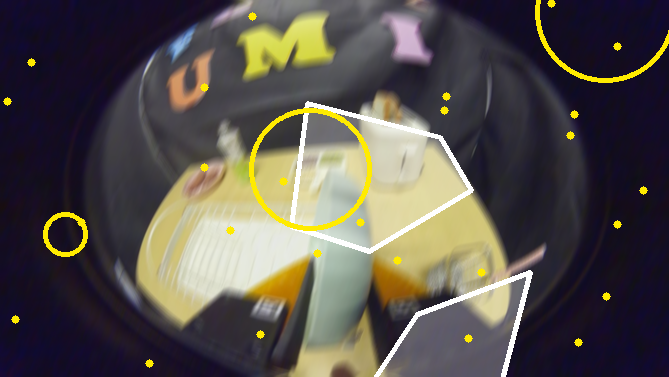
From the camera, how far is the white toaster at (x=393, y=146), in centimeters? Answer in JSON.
{"estimate_cm": 31.9}

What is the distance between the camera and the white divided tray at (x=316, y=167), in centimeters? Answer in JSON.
{"estimate_cm": 49.0}

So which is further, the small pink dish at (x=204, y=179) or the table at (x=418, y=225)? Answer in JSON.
{"estimate": "small pink dish"}

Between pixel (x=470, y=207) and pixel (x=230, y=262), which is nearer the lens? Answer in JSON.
{"estimate": "pixel (x=230, y=262)"}

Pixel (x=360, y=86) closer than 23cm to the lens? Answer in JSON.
{"estimate": false}

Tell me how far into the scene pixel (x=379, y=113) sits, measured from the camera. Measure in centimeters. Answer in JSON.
{"estimate_cm": 36.5}

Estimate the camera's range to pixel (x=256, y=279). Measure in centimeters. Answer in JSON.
{"estimate_cm": 25.1}

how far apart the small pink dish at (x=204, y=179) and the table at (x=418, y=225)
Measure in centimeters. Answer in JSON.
{"estimate_cm": 74.8}

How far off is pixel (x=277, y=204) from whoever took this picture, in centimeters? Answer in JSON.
{"estimate_cm": 40.9}

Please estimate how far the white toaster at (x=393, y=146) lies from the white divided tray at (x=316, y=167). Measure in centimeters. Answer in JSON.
{"estimate_cm": 24.7}

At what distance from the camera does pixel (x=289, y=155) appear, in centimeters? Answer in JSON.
{"estimate_cm": 59.1}

